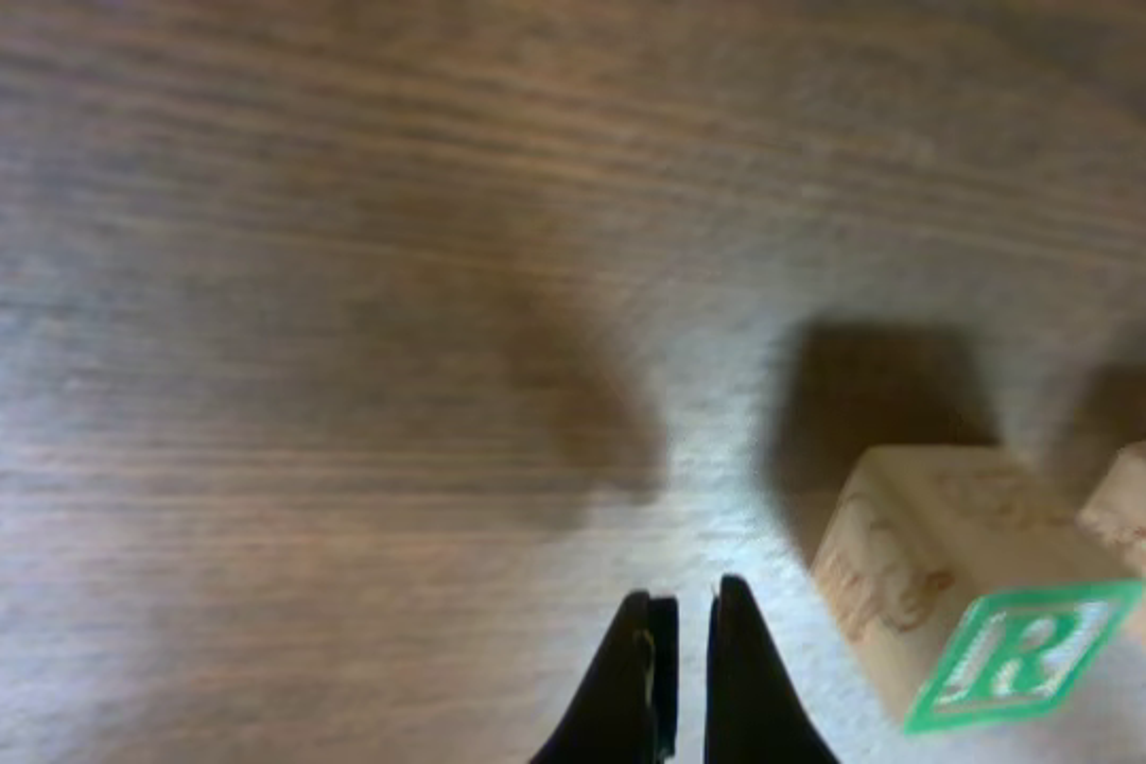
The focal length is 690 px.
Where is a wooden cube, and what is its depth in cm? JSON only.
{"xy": [979, 601], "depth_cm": 8.7}
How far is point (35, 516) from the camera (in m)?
0.082
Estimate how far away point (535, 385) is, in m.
0.090
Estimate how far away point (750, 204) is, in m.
0.085
